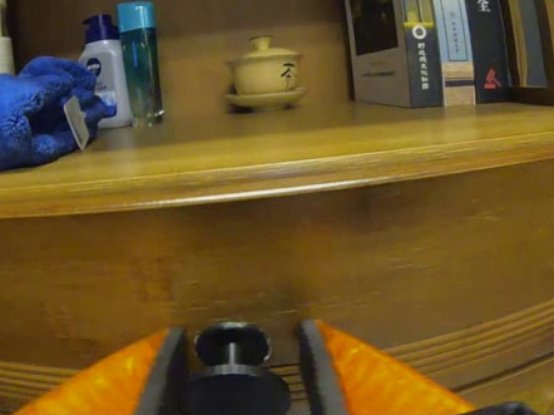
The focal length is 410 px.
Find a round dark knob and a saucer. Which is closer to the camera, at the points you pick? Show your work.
Round dark knob: pixel (238, 396), depth ≈ 11.7 cm
Saucer: pixel (256, 102), depth ≈ 45.5 cm
Depths: 11.7 < 45.5
Answer: round dark knob
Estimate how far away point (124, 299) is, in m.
0.15
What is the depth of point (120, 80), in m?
0.43
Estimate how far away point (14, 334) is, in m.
0.15
